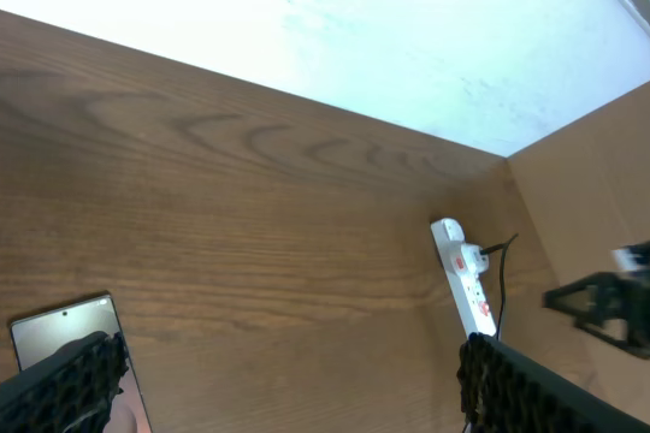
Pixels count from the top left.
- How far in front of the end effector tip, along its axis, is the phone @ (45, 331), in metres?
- 0.167 m
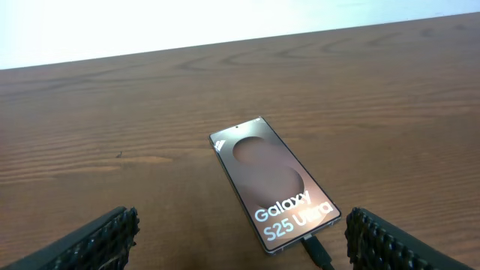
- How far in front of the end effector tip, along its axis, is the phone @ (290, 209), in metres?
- 0.103 m
